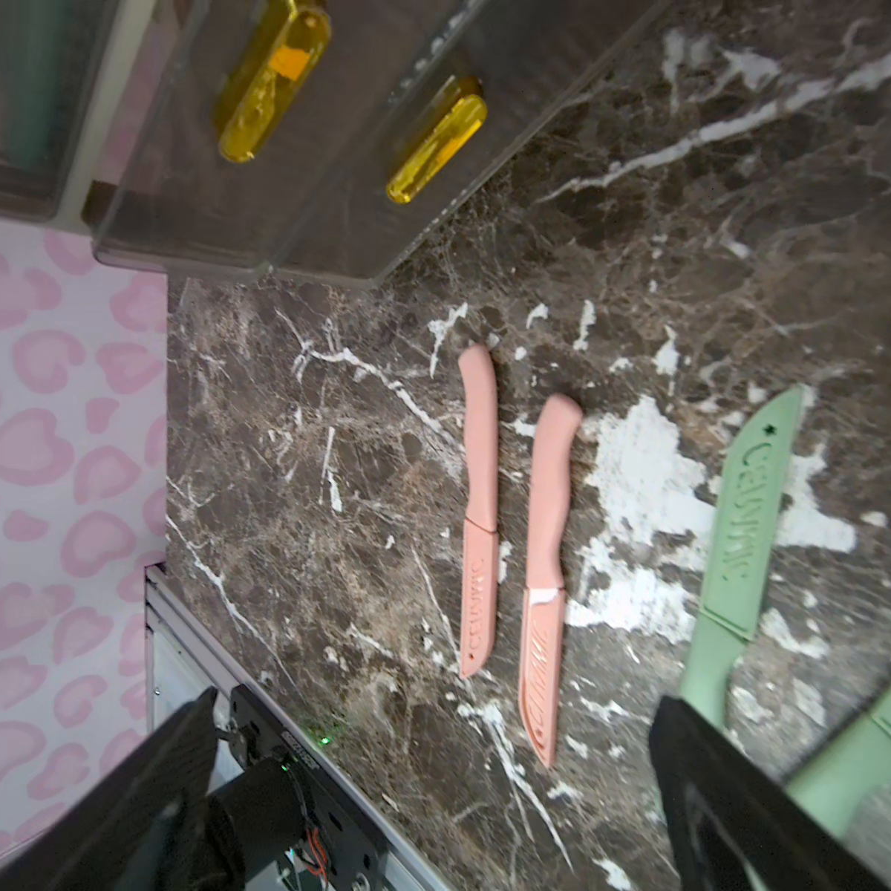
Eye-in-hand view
<question>The teal fruit knife at (x=759, y=456) sideways from the fingers: how far? Round it. Tell me briefly.</question>
<answer>Something like 12cm right.</answer>
<question>For the gold handle at (x=284, y=50), give the up-or-down offset from the gripper's boresight in the wrist image. Round it. Tell me briefly.</question>
<answer>12cm up.</answer>
<question>Is the gold handle at (x=284, y=50) left or right of the gripper, and by how much? Round it. Tell me briefly.</question>
<answer>Around 4cm left.</answer>
<question>How far ahead of your fingertips is the teal fruit knife at (x=759, y=456), counting only the way the gripper faces? Round it. Tell me briefly.</question>
<answer>Close to 10cm.</answer>
<question>From the camera, how far is the gold handle at (x=284, y=50)? Round it. Answer in a sentence.</question>
<answer>It's about 13cm away.</answer>
